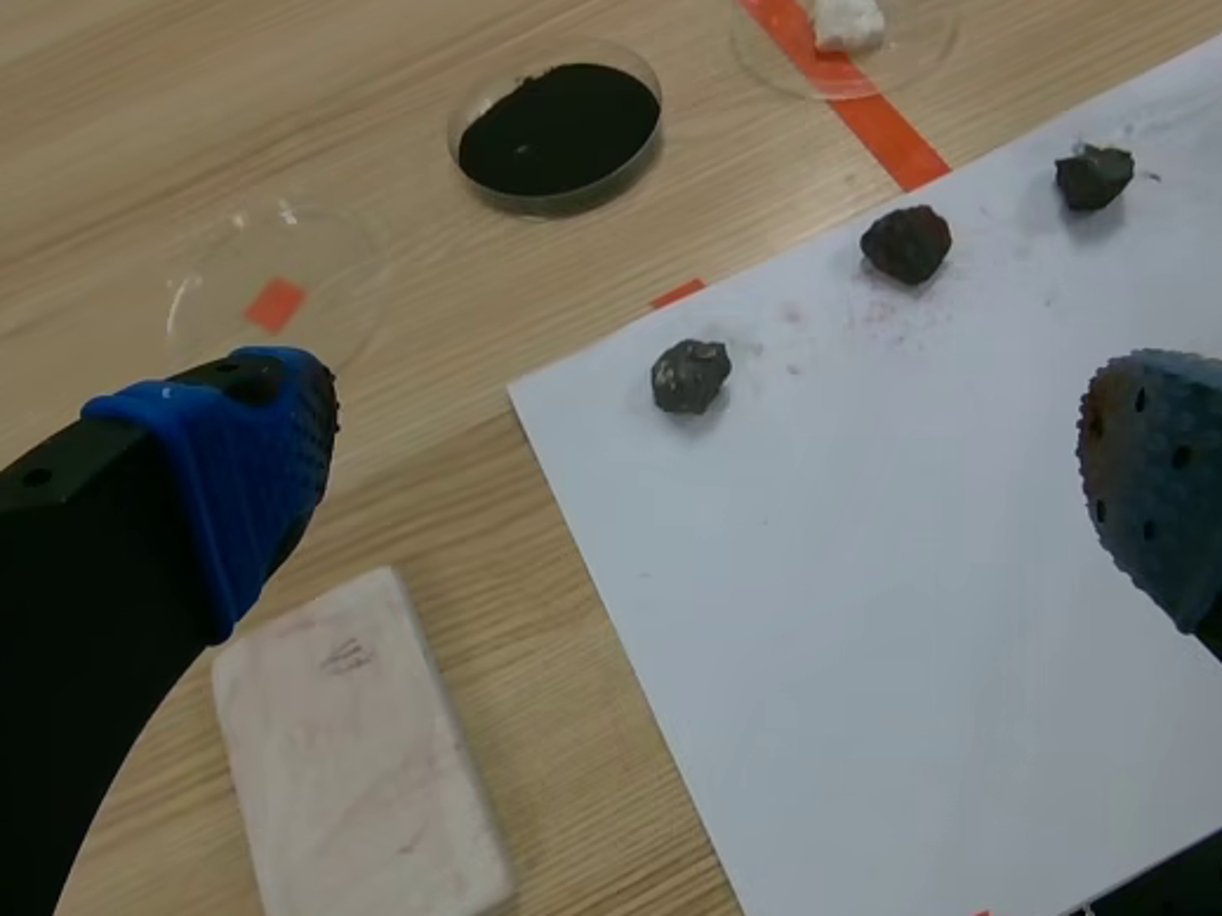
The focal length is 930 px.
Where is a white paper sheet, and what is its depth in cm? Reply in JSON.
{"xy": [933, 721], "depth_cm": 24.9}
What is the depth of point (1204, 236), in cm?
30.8
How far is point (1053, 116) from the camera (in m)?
0.34
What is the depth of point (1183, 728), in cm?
23.8
